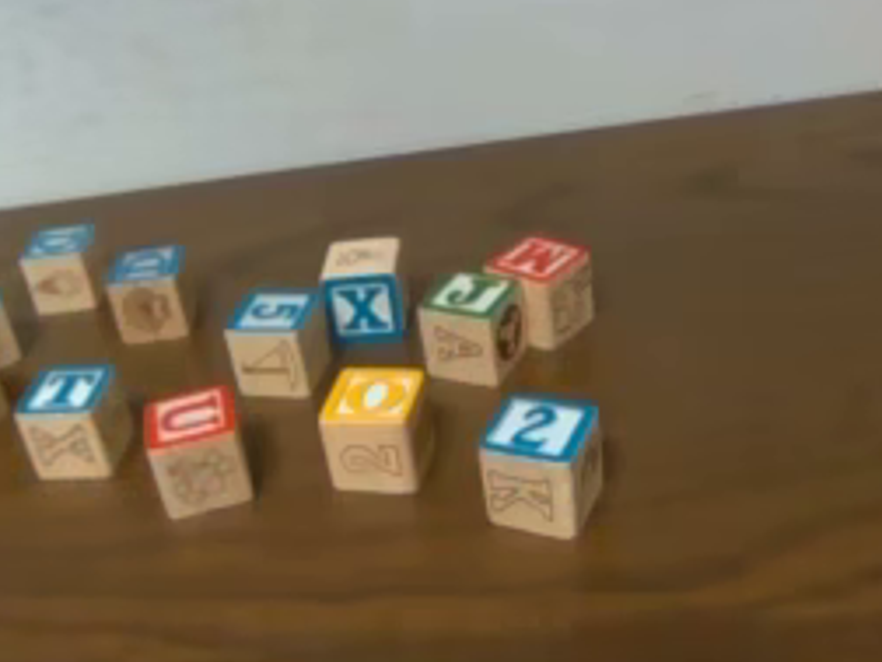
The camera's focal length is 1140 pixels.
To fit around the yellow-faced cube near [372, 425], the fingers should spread 4cm.
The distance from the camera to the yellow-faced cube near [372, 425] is 37cm.
